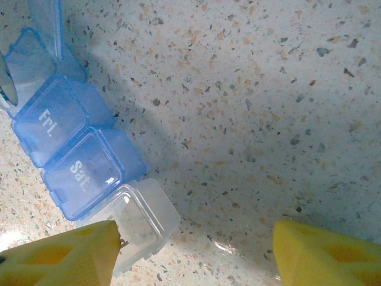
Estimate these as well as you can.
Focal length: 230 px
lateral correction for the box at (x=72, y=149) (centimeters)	left by 5.4
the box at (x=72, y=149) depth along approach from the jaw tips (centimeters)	2.2
